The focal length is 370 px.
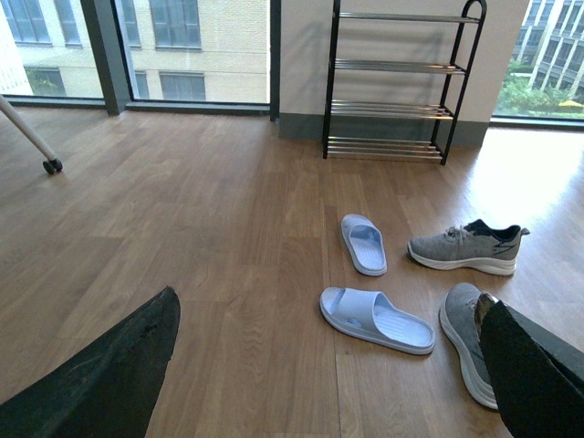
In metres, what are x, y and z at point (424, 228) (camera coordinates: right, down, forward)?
(0.379, 0.015, 1.033)

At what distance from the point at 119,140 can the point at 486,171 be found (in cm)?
157.8

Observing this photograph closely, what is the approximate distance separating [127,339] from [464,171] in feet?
4.883

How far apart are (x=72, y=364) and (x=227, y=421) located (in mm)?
574

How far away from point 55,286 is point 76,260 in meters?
0.101

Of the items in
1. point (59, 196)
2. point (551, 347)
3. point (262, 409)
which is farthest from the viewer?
point (59, 196)

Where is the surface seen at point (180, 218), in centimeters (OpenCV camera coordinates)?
(-32.9, -1.4, 107.6)

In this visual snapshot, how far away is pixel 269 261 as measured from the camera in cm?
90.3

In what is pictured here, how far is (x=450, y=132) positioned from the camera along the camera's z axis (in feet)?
4.728

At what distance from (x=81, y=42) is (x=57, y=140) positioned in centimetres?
59.8

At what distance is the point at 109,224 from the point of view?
104.9 centimetres

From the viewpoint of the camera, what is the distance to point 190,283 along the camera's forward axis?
32.73 inches

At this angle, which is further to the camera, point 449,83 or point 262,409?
point 449,83

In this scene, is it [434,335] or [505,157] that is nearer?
[434,335]

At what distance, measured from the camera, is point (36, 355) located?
25.80 inches

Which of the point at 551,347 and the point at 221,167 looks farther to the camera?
the point at 221,167

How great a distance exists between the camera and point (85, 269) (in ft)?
2.842

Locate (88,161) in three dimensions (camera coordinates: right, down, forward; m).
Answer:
(-0.821, -0.251, 1.456)

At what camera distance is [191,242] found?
38.13 inches

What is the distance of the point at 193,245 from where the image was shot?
95.6 centimetres

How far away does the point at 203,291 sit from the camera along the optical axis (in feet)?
2.659

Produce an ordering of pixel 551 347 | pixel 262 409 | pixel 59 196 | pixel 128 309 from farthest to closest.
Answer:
pixel 59 196, pixel 128 309, pixel 262 409, pixel 551 347

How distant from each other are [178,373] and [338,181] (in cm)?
86.6
